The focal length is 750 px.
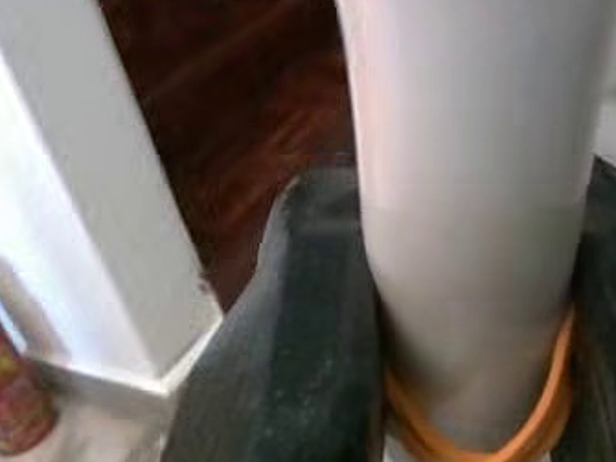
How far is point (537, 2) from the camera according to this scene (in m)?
0.076

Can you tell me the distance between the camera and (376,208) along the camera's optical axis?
0.217 ft

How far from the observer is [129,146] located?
97.9 centimetres

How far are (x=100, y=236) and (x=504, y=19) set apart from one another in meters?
0.934

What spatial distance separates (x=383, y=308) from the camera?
0.071 m

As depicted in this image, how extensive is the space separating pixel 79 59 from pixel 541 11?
0.891m

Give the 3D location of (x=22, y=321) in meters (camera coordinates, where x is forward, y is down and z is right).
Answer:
(1.200, 0.131, -0.422)

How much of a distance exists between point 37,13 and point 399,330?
87.4cm

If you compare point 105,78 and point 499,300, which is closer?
point 499,300

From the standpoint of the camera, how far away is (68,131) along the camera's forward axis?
0.905m

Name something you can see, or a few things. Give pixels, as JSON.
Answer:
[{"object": "cream broom handle", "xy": [488, 81]}]

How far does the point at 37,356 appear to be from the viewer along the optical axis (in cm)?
123.8

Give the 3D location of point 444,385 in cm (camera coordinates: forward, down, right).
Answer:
(7.2, 1.5, 1.3)

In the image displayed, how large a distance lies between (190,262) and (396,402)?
3.443ft

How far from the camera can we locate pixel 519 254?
0.207ft

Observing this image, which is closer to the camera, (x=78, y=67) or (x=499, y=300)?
(x=499, y=300)

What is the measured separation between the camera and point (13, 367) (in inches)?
45.68
